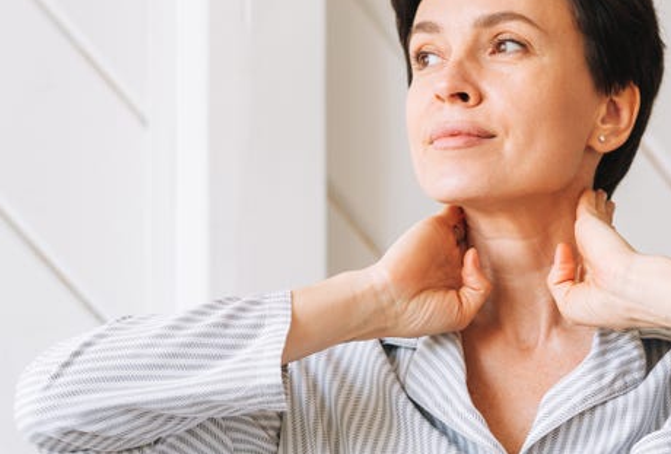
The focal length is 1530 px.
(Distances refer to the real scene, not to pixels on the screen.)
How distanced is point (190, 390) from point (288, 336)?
0.33 ft

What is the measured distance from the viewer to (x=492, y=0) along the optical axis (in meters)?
1.45

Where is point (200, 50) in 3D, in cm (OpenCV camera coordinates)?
(-18, -24, 211)

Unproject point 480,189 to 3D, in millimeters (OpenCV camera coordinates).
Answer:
(132, -35, 1398)

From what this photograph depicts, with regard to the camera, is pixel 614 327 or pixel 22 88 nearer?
pixel 614 327

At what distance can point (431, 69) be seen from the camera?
1458mm

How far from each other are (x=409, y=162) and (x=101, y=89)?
46 cm

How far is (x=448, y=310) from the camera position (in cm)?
144

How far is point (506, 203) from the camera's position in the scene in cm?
145

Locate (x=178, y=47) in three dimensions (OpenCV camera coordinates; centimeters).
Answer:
(-22, -25, 220)

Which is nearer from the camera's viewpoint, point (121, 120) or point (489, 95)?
point (489, 95)

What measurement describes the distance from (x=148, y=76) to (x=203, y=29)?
0.16 metres

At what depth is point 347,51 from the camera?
7.68 ft

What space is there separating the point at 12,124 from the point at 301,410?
865mm

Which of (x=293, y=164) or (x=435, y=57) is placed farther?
(x=293, y=164)

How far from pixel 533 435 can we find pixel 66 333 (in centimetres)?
95

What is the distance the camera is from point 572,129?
145 cm

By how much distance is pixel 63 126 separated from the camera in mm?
2186

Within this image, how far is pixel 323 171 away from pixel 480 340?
70 cm

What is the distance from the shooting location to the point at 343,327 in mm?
1391

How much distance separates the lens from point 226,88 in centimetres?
211
